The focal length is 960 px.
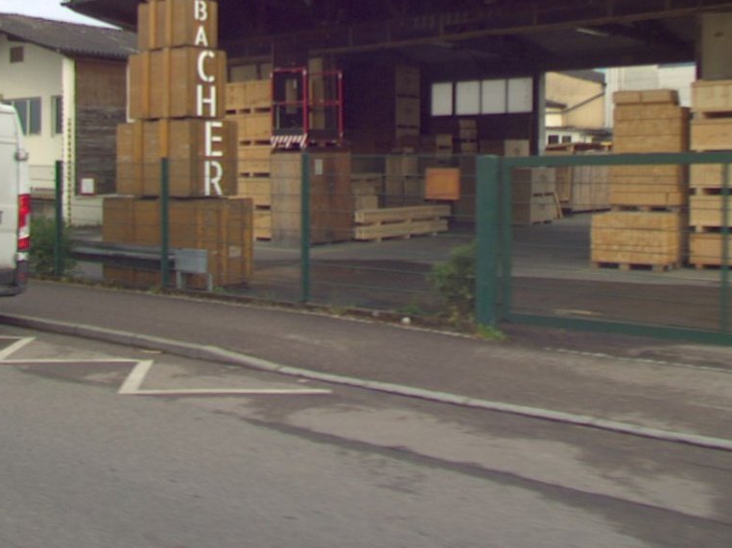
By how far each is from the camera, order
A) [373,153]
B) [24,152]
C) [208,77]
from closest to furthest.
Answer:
[24,152] → [208,77] → [373,153]

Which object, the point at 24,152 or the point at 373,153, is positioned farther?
the point at 373,153

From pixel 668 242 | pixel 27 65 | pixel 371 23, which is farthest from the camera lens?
pixel 27 65

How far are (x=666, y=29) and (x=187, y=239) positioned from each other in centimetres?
1697

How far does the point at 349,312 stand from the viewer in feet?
34.2

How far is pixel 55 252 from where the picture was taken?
13871mm

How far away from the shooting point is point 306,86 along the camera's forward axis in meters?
19.6

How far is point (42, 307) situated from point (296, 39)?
12.0 meters

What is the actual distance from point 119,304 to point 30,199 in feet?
5.19

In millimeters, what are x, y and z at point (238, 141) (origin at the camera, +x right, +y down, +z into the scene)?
(-1852, -1860, 13628)

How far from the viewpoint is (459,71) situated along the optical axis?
30.5 metres

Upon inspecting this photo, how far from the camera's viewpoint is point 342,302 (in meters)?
10.7

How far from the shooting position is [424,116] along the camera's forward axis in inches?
1238

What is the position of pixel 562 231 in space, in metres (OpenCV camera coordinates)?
(4.63, -0.99, 22.84)

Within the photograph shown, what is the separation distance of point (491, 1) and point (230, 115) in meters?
7.21

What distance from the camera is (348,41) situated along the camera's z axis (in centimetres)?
2062

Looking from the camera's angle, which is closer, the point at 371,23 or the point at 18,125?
the point at 18,125

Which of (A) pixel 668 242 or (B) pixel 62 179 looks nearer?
(B) pixel 62 179

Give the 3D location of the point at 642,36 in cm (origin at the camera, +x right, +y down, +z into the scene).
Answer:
(766, -641, 2638)

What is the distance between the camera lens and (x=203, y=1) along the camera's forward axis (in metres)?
13.3

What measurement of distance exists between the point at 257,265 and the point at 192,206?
1.78 meters

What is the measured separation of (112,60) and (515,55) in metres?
12.1

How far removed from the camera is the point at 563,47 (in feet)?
92.0
